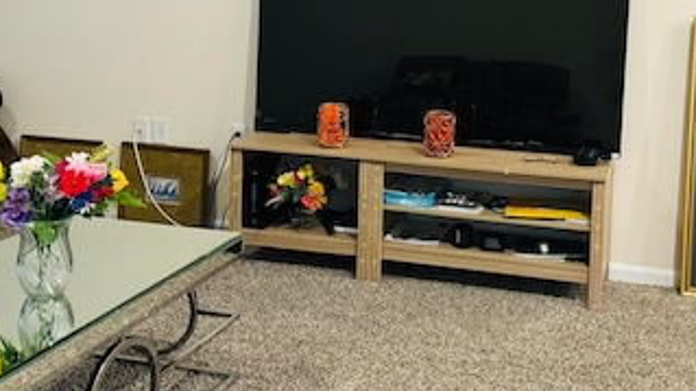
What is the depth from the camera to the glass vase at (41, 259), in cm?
245.1
